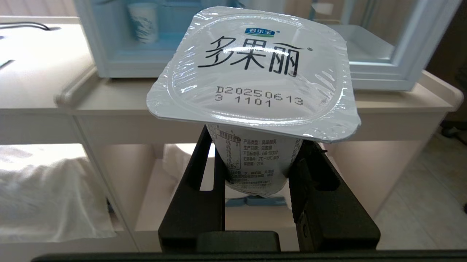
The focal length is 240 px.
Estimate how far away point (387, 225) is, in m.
1.271
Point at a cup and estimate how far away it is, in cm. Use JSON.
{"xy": [148, 24], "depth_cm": 62.3}
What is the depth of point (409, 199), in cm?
139.8
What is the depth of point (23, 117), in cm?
49.9
